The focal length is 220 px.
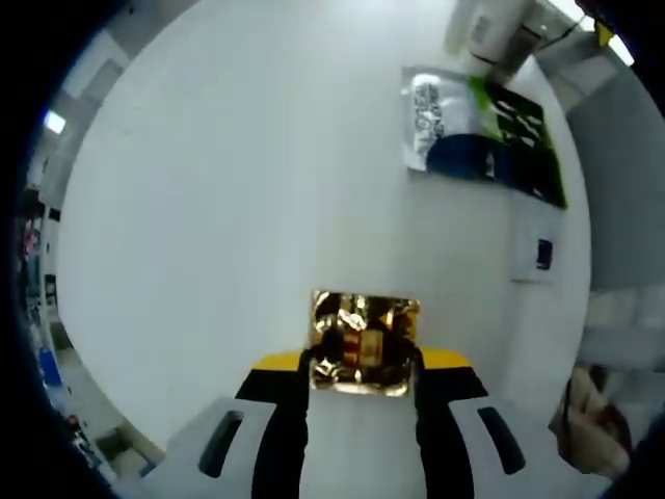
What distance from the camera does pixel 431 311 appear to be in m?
0.123

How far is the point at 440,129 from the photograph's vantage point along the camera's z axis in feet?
0.418

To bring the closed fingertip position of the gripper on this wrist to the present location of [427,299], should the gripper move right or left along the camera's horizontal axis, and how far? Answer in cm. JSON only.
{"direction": "right", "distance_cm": 4.6}

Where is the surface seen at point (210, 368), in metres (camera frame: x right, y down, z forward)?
(-0.107, 0.084, 0.124)

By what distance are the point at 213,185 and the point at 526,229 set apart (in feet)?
0.758

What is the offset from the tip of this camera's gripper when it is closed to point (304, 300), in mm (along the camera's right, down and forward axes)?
(-26, -24, 1)

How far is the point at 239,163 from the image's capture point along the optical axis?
133 mm

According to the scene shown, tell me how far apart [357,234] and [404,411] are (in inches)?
4.78

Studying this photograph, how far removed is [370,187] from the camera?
12.9 centimetres

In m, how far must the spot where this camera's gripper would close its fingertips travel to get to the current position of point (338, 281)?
0.037

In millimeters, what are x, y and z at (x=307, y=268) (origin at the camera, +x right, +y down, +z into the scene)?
(-27, 7, 127)

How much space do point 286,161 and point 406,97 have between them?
0.102m

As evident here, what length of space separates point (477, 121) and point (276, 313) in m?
0.198

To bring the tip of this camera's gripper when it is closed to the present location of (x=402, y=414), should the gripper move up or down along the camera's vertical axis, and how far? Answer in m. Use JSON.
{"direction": "down", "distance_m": 0.057}

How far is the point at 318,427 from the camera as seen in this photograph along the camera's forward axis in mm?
120

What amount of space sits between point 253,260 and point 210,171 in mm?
82

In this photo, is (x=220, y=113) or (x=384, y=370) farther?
(x=220, y=113)

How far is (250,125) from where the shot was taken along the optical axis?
135 millimetres

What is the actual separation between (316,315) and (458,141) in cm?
14.8

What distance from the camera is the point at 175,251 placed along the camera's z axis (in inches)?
5.13

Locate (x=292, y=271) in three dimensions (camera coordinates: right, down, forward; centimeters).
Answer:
(-3.6, 0.9, 12.7)

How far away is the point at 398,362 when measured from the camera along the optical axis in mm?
117

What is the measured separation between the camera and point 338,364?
4.68 inches
